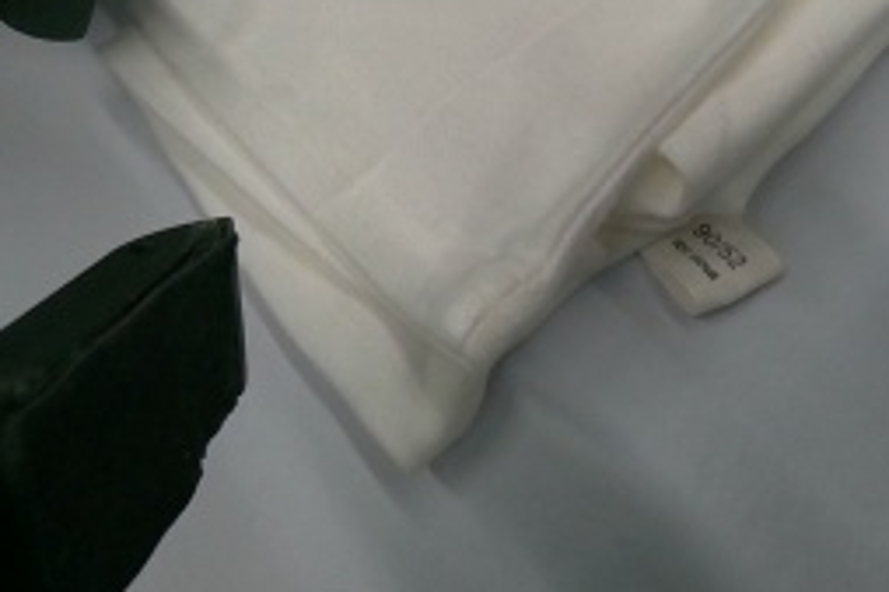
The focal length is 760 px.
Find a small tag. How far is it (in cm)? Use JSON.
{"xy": [715, 264], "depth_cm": 15.1}
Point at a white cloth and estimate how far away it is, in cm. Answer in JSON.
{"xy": [491, 64], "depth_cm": 16.1}
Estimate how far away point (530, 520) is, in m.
0.14
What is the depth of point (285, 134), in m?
0.16
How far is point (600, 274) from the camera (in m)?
0.16
